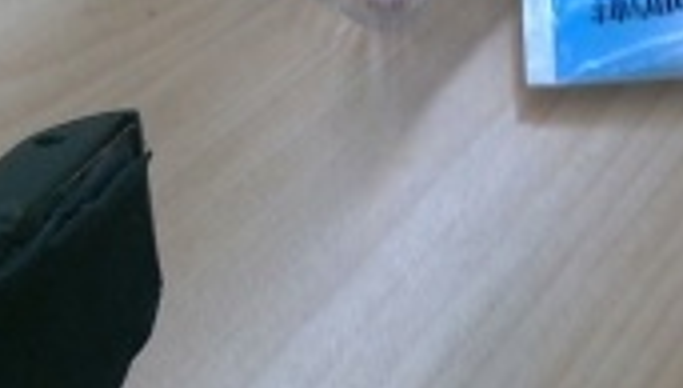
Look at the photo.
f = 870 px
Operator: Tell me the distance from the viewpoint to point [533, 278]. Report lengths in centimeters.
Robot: 19.8
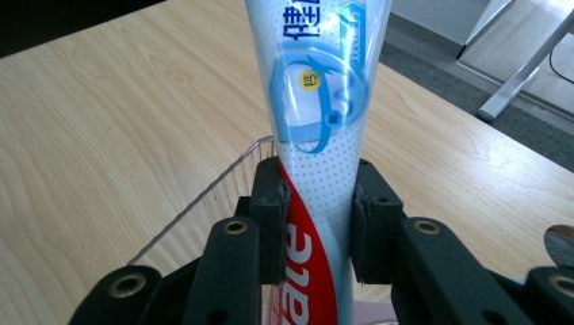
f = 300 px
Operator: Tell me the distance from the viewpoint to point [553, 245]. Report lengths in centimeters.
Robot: 24.3
